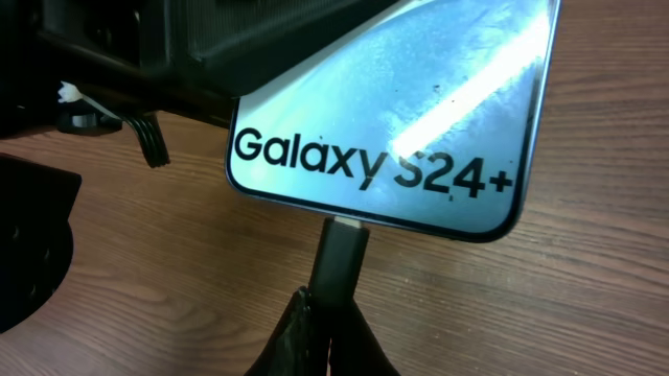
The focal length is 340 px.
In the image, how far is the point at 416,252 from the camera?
29.3 centimetres

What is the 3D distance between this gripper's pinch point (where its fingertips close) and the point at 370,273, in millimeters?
213

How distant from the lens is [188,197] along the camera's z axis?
39.8 cm

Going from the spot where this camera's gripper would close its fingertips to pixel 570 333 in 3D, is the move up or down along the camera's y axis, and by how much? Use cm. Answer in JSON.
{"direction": "down", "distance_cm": 7.1}

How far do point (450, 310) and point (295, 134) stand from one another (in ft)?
0.792

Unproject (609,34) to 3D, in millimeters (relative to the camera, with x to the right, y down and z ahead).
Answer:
(240, -131, 289)

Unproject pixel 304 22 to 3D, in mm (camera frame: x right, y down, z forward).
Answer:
(-6, -36, 74)

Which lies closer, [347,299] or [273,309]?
[347,299]

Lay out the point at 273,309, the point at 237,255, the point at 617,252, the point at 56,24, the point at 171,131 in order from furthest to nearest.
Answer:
1. the point at 171,131
2. the point at 237,255
3. the point at 273,309
4. the point at 617,252
5. the point at 56,24

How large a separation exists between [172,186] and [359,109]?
1.269 ft

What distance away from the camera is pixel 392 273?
295mm

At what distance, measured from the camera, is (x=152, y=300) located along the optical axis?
37.5 centimetres

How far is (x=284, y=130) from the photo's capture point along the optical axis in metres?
0.086

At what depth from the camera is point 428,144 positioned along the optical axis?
0.251 feet

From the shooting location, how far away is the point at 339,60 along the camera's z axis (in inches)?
3.24

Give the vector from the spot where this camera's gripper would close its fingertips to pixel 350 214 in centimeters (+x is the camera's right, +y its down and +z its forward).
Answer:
(0.5, -2.8, -1.4)

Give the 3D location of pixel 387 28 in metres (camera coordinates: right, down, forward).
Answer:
(0.013, -0.037, 0.079)

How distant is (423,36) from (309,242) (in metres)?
0.271

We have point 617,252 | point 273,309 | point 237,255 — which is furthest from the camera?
point 237,255

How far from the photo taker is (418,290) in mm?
284

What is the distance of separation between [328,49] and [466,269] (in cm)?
24.4

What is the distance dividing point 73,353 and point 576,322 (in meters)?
0.509

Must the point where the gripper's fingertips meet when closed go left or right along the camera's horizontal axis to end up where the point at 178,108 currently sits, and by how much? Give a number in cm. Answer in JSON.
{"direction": "left", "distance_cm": 4.7}

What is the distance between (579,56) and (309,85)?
1.038ft

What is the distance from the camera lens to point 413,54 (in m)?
0.077

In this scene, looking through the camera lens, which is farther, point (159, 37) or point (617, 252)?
point (617, 252)
